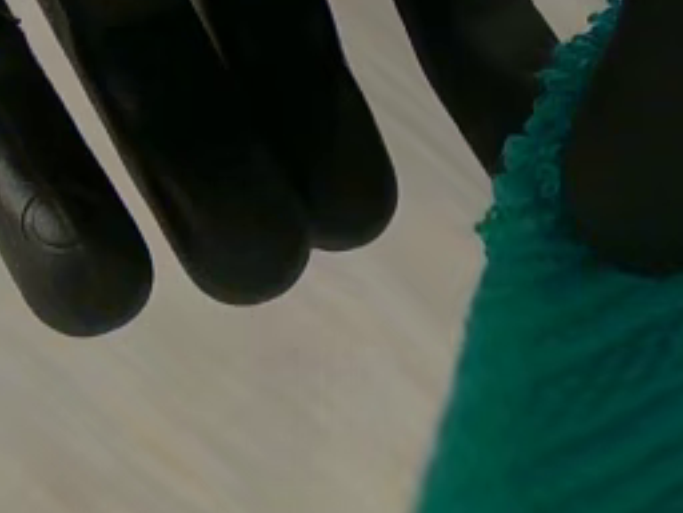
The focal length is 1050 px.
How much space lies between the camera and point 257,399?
564mm

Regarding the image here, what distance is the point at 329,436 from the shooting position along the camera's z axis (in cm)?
56.6

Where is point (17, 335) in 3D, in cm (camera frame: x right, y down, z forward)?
(-17.1, 4.2, 55.5)

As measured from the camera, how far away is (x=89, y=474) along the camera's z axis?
55.1 centimetres

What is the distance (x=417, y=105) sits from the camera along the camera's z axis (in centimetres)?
58.9

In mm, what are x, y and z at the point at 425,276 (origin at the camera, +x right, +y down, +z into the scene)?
(47, 12, 580)

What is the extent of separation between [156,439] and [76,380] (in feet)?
0.172

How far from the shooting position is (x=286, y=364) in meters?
0.568

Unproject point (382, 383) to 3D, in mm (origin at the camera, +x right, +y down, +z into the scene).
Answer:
(23, 70, 572)

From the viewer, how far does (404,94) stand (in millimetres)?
589

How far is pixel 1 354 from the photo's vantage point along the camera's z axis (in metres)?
0.553

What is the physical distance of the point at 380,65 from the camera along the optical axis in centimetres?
59.0

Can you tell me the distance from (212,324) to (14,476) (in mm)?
130

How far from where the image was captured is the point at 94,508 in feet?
1.803
